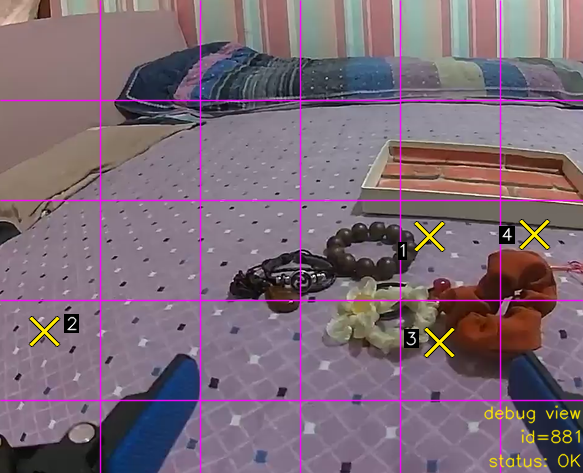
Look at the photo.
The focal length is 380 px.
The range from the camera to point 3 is 25.6 centimeters.
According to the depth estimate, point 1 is 39.7 centimeters from the camera.
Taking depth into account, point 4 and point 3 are 22.2 centimeters apart.
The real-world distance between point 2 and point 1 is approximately 43.3 centimeters.
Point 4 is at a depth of 37.1 centimeters.
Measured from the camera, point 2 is 32.7 centimeters away.
